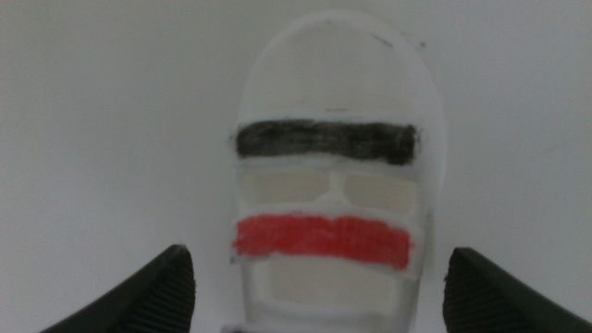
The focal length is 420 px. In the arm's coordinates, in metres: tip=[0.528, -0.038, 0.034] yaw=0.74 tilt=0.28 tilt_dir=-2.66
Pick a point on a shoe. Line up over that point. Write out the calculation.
Shoe: at (328, 121)
Where the gripper would land: (324, 265)
Offset right in the image ≈ -0.003 m
Offset up in the image ≈ 0.042 m
Image right, in the arm's axes = (cos(yaw), sin(yaw)) = (cos(0.74), sin(0.74)) = (0.738, 0.674)
Image up, in the arm's axes = (-sin(yaw), cos(yaw)) = (-0.674, 0.738)
Move = offset right × image right + offset up × image up = -0.003 × (0.738, 0.674) + 0.042 × (-0.674, 0.738) = (-0.031, 0.029) m
Target = tip + move = (0.528, -0.038) + (-0.031, 0.029) = (0.497, -0.009) m
Length of the move = √((-0.031)² + 0.029²) = 0.042 m
Lined up already (within 0.02 m)? 0.042 ≥ 0.02, so no
